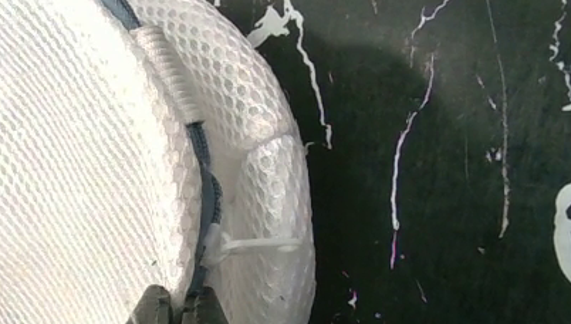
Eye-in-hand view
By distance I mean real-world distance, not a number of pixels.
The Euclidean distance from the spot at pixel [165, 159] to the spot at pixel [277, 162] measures 0.030 meters.
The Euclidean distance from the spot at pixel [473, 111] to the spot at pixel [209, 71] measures 0.063 meters.
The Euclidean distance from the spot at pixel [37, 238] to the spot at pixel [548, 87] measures 0.153 meters.
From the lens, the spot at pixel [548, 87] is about 0.142 meters away.
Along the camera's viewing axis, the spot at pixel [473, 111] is 0.153 meters out.
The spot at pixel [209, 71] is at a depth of 0.139 meters.
